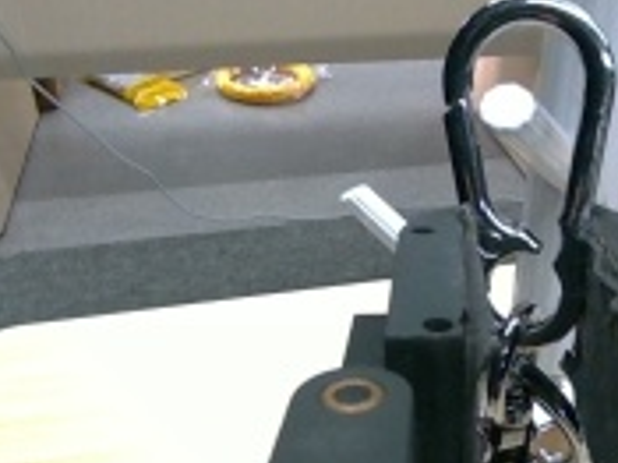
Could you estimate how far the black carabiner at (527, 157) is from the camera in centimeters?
12

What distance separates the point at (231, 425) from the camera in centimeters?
34

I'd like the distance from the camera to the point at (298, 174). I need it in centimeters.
183

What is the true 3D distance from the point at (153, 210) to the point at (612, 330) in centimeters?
167

